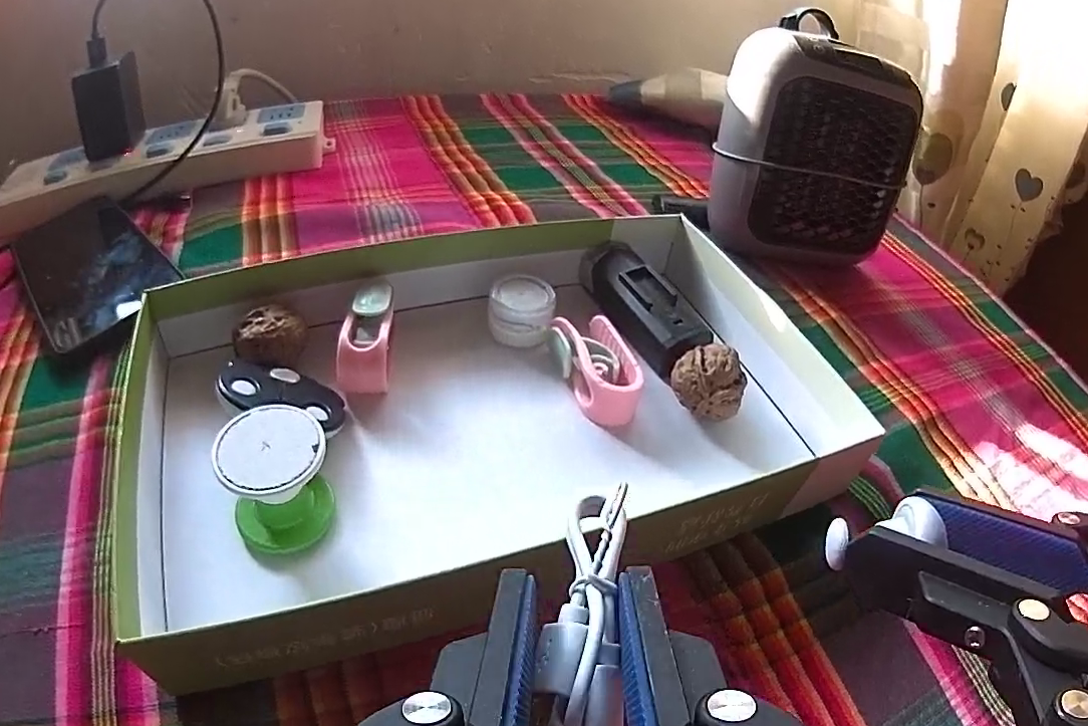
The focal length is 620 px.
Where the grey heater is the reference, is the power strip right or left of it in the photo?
Left.
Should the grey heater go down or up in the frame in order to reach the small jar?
Down.
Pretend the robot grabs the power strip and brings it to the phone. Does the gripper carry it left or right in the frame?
Left.
